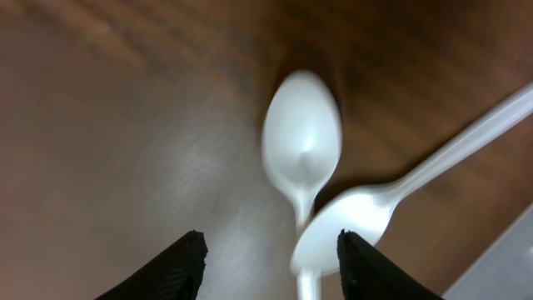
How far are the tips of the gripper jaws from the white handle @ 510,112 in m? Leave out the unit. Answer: 0.139
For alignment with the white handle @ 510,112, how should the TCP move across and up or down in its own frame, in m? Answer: 0.123 right, 0.030 up
